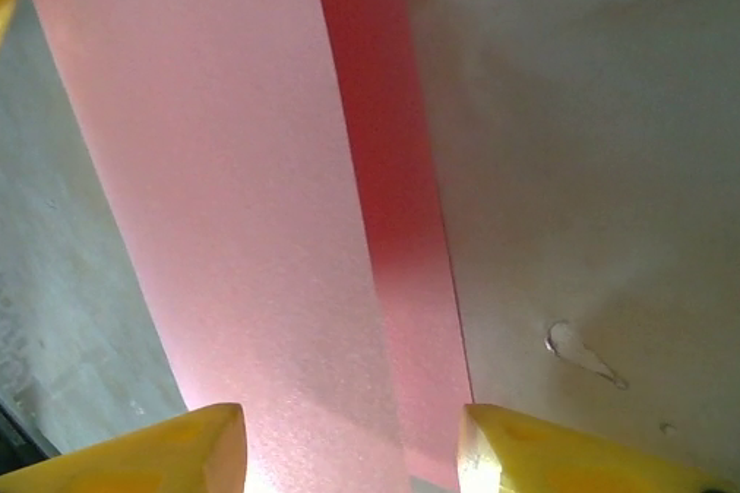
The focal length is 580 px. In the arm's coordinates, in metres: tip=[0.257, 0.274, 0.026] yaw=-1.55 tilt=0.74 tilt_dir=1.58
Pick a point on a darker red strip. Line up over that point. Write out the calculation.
Darker red strip: at (379, 151)
Going straight down, the gripper lands at: (413, 382)
Offset right in the image ≈ -0.008 m
Offset up in the image ≈ 0.042 m
Image right, in the arm's axes = (cos(yaw), sin(yaw)) = (cos(-1.55), sin(-1.55)) = (0.021, -1.000)
Image up, in the arm's axes = (-sin(yaw), cos(yaw)) = (1.000, 0.021)
Move = offset right × image right + offset up × image up = -0.008 × (0.021, -1.000) + 0.042 × (1.000, 0.021) = (0.042, 0.009) m
New position = tip + move = (0.257, 0.274) + (0.042, 0.009) = (0.299, 0.283) m
Length of the move = √(0.042² + 0.009²) = 0.043 m
Already lined up (within 0.02 m)? 0.043 ≥ 0.02, so no
